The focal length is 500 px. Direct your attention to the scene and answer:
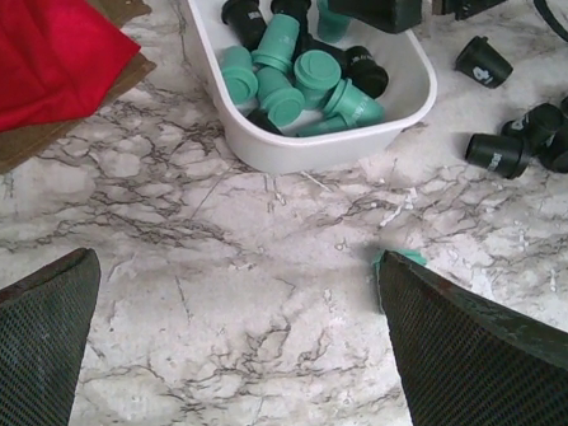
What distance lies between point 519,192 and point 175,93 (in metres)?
0.294

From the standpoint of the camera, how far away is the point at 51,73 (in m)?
0.355

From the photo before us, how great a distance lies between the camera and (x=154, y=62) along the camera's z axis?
0.406m

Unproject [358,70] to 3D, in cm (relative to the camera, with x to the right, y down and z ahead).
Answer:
(6.0, -11.5, 40.6)

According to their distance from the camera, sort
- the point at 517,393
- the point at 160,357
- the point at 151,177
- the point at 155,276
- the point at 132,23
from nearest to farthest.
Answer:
the point at 517,393 < the point at 160,357 < the point at 155,276 < the point at 151,177 < the point at 132,23

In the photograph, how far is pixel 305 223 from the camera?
0.373 meters

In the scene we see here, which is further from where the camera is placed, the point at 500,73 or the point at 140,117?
the point at 500,73

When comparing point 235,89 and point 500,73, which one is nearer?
point 235,89

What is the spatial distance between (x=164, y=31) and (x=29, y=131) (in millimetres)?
151

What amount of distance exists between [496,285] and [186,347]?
23.0 cm

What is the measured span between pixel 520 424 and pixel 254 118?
0.312 metres

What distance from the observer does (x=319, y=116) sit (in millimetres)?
412

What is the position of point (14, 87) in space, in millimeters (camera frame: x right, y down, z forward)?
(-187, -87, 327)

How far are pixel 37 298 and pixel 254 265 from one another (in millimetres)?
251

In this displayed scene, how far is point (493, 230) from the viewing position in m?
0.402

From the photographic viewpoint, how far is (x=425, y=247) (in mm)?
383

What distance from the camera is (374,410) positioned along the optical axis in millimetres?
324

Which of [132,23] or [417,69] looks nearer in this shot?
[417,69]

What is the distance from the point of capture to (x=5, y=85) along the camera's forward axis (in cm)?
32.1

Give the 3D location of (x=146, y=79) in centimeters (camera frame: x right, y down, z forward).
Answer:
(-11.4, -11.1, 40.3)

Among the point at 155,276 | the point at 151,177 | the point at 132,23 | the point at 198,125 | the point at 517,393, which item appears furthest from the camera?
the point at 132,23

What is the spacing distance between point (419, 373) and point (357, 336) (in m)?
0.227

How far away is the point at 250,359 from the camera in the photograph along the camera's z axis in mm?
322
